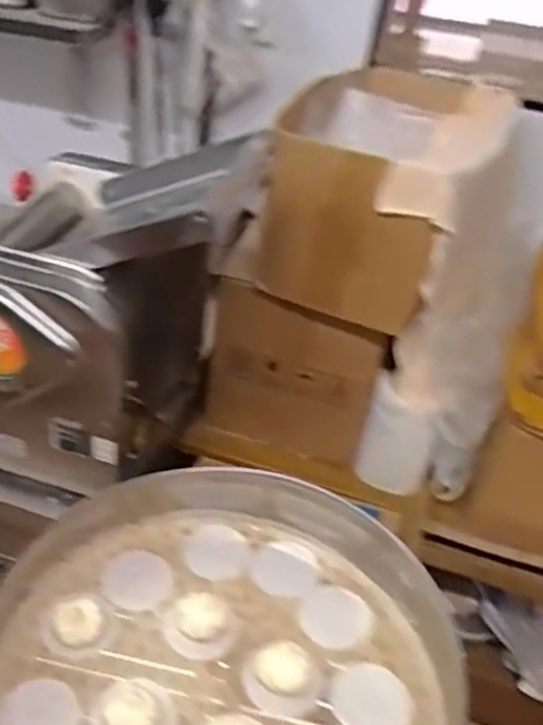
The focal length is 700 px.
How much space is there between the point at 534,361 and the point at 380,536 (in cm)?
34.2

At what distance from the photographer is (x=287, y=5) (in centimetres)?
120.7

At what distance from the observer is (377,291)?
1.03 m

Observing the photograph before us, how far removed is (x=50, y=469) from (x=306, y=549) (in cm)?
37.0

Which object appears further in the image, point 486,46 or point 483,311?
point 486,46

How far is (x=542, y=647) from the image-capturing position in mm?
1360

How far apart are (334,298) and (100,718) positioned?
666 millimetres

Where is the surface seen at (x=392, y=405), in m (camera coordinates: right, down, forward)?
(0.198, 0.076, 1.176)

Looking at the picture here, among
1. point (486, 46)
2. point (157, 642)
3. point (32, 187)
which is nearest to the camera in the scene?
point (157, 642)

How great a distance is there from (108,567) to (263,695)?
259mm

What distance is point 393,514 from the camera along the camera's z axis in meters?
1.21

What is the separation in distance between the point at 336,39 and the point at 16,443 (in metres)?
0.86

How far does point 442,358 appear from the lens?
123.3 centimetres

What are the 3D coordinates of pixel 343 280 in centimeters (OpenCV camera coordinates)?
(10.2, -11.5, 104.8)

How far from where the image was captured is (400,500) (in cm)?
123.6

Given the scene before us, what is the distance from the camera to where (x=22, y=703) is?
69.8 cm

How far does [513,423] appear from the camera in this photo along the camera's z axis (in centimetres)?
109.7

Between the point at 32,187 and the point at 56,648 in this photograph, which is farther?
the point at 32,187

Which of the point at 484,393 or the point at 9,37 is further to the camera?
the point at 9,37

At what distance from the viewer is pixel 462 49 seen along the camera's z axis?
2.04 m

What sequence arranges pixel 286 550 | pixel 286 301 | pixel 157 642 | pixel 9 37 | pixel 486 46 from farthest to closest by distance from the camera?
pixel 486 46
pixel 9 37
pixel 286 301
pixel 286 550
pixel 157 642

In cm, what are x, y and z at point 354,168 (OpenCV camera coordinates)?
(10.1, -23.9, 92.7)

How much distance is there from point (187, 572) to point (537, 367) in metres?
0.56
